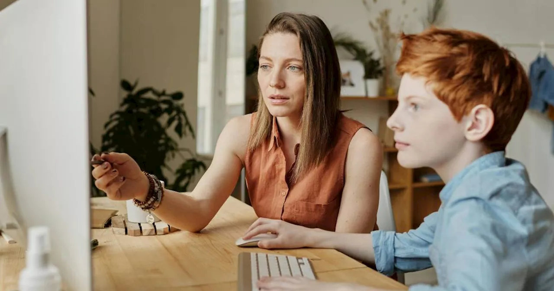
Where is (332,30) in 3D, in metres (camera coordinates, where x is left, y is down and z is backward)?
(-0.40, -0.84, -4.08)

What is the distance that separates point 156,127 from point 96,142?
0.38m

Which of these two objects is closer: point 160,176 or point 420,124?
point 420,124

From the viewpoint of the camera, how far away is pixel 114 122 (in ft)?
11.1

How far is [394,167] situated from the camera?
14.0 feet

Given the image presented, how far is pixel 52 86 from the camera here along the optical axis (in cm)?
64

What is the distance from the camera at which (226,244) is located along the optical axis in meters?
1.29

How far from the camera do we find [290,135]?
1.60 metres

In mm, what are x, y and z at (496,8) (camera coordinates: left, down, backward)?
(-1867, -1164, -4762)

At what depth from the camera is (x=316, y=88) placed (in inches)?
59.5

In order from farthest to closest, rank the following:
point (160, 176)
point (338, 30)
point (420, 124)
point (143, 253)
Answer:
point (338, 30)
point (160, 176)
point (143, 253)
point (420, 124)

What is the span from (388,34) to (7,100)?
12.5 feet

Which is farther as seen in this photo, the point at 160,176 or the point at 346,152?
the point at 160,176

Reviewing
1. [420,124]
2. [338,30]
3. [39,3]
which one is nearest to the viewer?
[39,3]

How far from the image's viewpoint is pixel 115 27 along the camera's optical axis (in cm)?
342

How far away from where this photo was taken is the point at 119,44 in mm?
3416

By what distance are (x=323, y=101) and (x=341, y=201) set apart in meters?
0.28

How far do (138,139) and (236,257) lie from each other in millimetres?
2141

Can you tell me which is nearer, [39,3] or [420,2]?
[39,3]

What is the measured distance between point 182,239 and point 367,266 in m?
0.46

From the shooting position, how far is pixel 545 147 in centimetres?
501

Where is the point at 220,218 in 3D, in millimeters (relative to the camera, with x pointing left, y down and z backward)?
(161, 205, -1583)

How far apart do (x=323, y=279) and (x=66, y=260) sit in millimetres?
496
